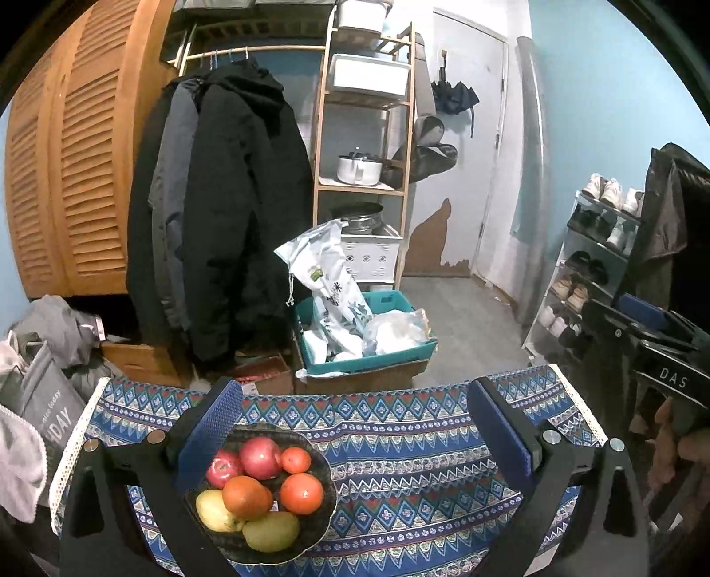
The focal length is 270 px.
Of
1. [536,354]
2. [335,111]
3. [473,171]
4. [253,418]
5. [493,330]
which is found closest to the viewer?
[253,418]

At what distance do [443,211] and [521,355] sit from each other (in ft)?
3.49

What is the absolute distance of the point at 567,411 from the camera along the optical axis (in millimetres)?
471

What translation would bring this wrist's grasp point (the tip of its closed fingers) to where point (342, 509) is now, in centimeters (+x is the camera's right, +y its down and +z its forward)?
(-1.6, 28.0, 18.9)

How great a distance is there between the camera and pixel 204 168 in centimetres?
48.0

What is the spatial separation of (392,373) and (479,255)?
1.61 metres

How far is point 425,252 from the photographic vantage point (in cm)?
188.0

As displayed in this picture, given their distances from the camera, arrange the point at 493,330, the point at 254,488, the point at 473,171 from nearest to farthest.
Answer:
the point at 254,488 → the point at 493,330 → the point at 473,171

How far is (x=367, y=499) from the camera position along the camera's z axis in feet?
1.06

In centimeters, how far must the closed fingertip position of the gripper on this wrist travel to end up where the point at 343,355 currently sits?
58.3

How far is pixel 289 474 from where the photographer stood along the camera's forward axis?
0.35 m

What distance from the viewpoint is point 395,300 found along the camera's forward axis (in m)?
0.91

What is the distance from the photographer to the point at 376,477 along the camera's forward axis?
362 millimetres

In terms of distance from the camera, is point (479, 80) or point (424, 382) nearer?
point (424, 382)

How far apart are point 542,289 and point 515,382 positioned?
3.676ft

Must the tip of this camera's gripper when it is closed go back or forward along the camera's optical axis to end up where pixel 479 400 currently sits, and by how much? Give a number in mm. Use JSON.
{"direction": "back", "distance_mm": 35}

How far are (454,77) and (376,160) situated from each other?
3.904 feet

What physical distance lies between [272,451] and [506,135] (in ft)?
6.97

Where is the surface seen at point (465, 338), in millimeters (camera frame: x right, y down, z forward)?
(597, 208, 1355)

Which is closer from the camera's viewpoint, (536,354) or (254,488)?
(254,488)

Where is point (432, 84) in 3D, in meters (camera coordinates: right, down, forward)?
(0.474, -1.279, 1.193)

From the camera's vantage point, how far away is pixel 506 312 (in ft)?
5.36

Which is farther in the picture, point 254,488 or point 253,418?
point 253,418

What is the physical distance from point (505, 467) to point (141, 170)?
785mm

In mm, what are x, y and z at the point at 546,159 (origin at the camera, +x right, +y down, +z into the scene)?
(1151, -832, 1152)

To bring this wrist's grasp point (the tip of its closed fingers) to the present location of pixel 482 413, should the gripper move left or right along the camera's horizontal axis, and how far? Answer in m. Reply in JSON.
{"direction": "right", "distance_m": 0.051}

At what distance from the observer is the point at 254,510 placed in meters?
0.25
